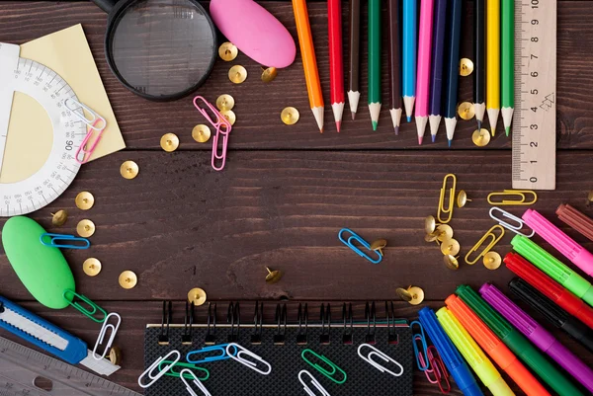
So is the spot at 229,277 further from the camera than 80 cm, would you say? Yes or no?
no
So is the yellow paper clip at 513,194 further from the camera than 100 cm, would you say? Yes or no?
no
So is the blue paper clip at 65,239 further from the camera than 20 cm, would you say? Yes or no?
yes
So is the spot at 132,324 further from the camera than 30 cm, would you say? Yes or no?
yes
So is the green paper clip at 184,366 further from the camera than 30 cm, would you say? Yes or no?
yes
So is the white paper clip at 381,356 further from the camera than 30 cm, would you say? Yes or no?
yes
